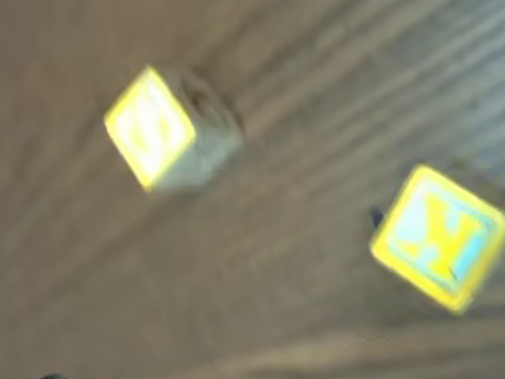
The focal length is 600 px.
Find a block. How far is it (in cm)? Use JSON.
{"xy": [172, 128], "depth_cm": 20.6}
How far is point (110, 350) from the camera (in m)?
0.262
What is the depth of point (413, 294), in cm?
19.9
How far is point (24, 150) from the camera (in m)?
0.284
